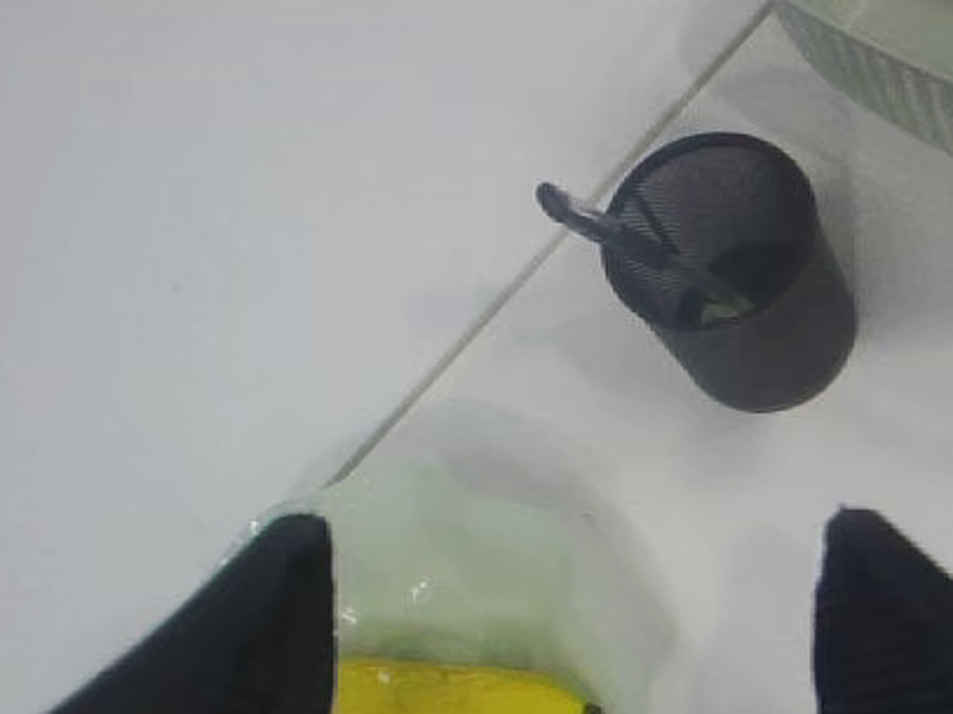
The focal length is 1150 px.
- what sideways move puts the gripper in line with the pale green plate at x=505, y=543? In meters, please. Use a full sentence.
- The left/right displacement of the pale green plate at x=505, y=543 relative to the tool tip is 0.023 meters to the left.
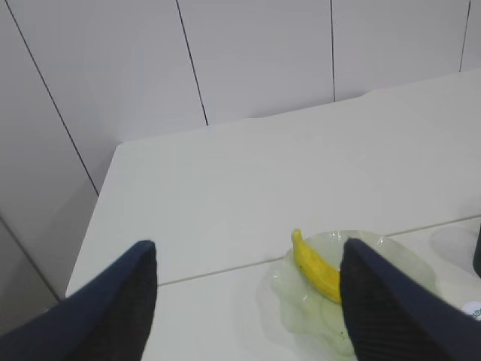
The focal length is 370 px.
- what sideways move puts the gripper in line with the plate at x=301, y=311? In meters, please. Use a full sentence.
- The left/right displacement of the plate at x=301, y=311 relative to the tool tip is 0.080 meters to the right.
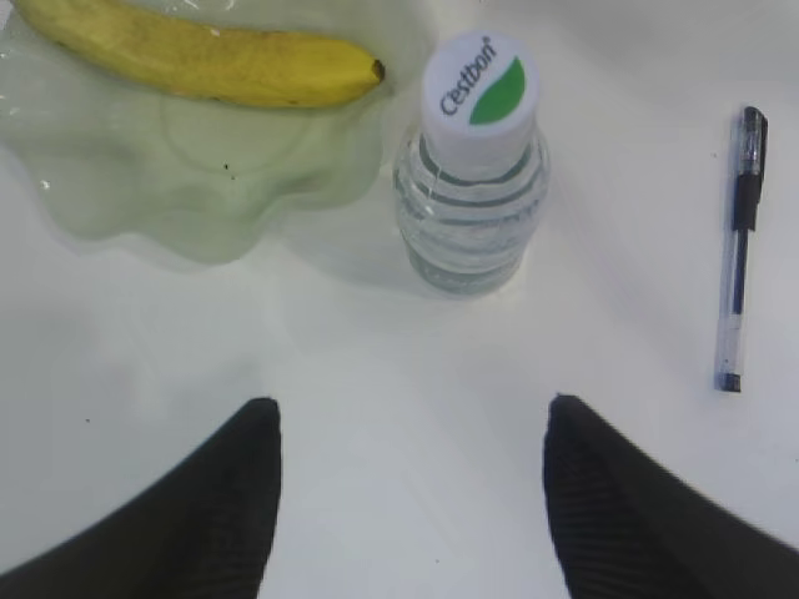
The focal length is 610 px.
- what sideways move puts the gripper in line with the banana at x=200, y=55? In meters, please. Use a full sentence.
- The left/right displacement of the banana at x=200, y=55 relative to the tool tip is 0.112 meters to the left.
